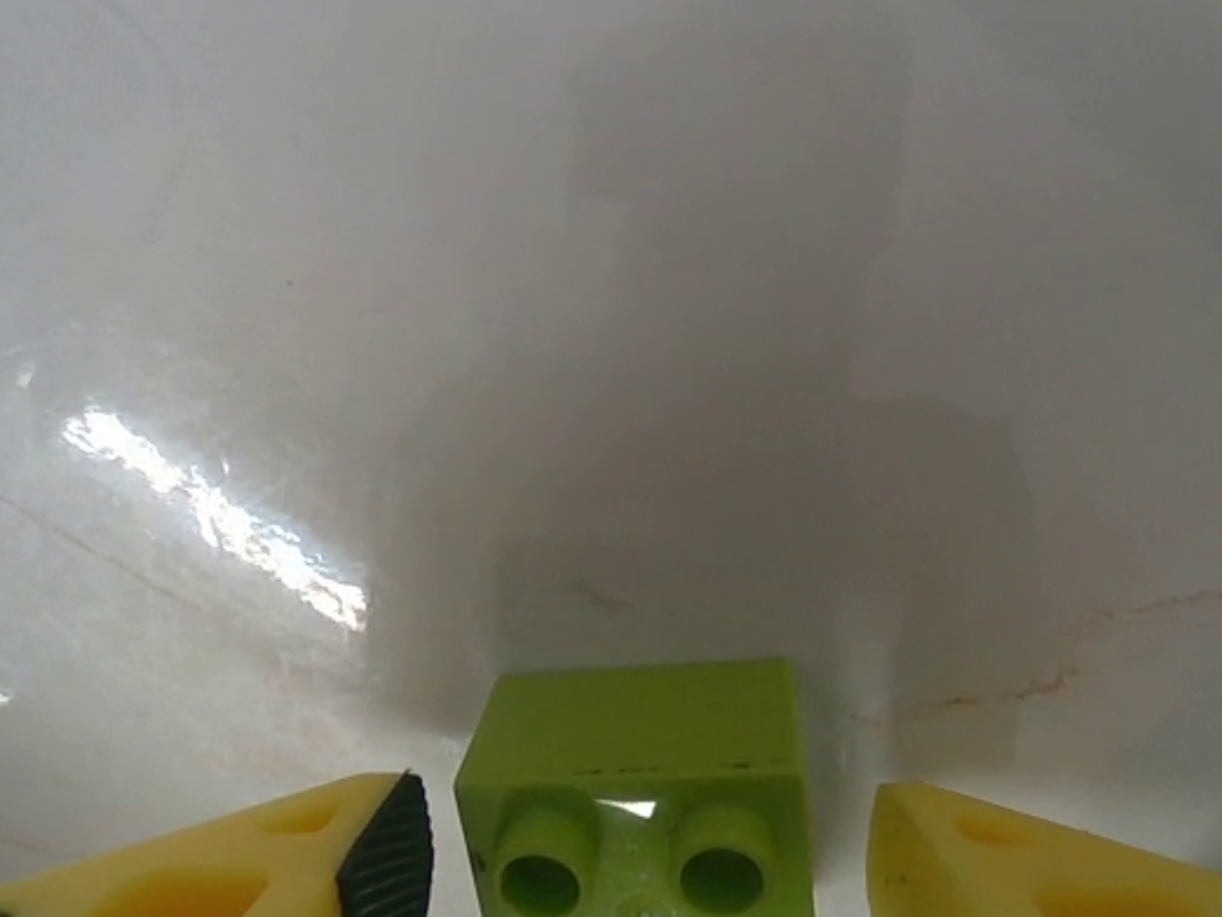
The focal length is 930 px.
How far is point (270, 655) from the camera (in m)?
0.102
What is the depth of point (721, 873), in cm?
8.3
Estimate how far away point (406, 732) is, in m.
0.104
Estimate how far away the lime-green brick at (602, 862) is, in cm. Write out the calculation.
Real size ≈ 3.2 cm
Opposite edges: (471, 870), (813, 851)
Size in the image = √((813 - 471)² + (870 - 851)²) = 343 px
Distance = focal length · real size / size in the image = 930 · 3.2 / 343 = 8.7 cm
